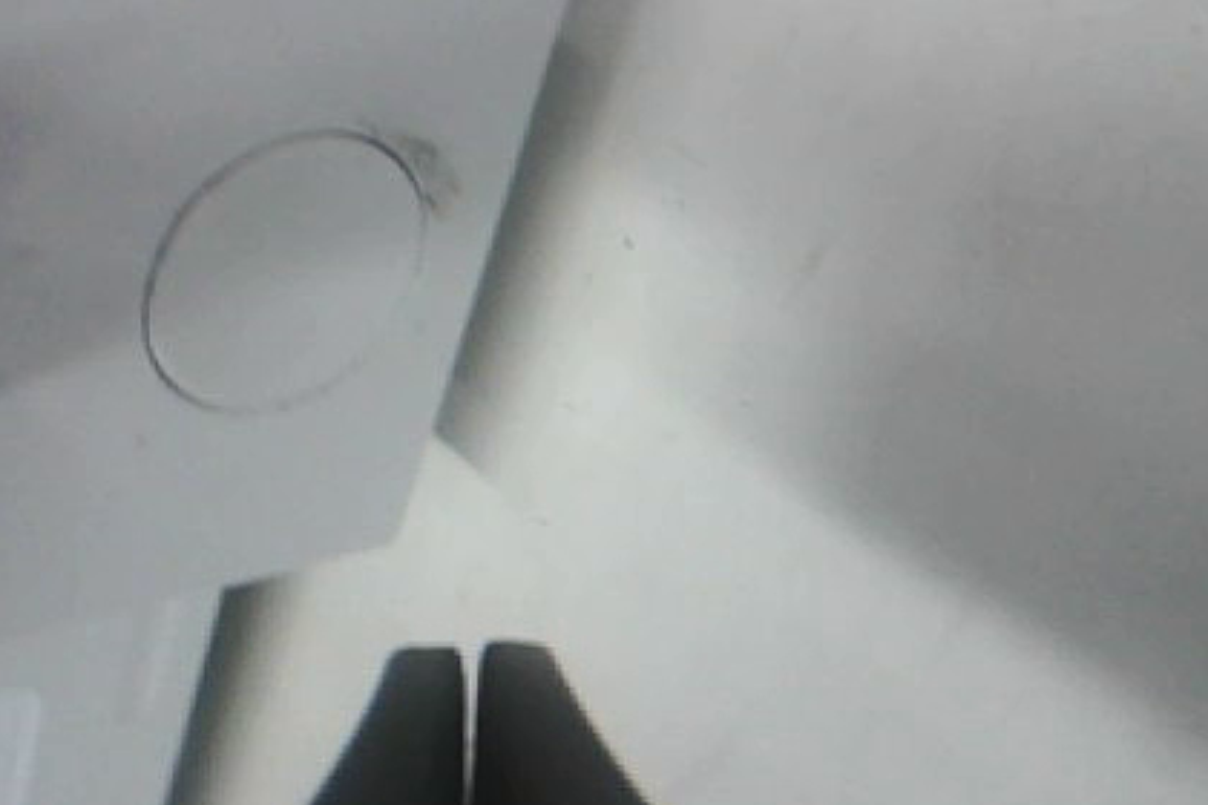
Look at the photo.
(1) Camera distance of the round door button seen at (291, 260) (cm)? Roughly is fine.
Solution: 15 centimetres.
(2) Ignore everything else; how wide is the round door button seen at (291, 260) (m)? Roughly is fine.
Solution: 0.03 metres.
